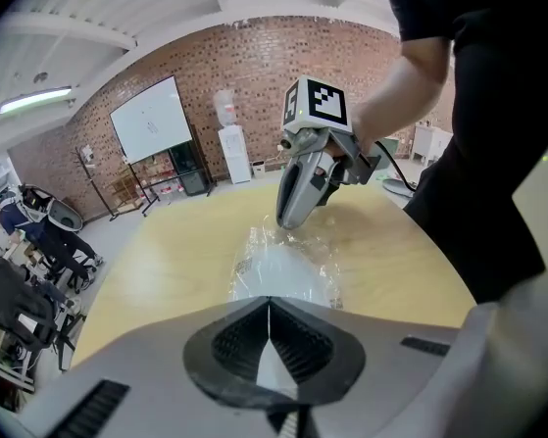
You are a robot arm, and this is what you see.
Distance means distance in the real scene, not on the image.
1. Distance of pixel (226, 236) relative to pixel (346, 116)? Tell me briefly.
Somewhere around 24.4 cm.
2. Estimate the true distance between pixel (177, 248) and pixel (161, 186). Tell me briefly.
It comes to 253.1 cm.
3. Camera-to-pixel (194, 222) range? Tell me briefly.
28.6 cm from the camera.
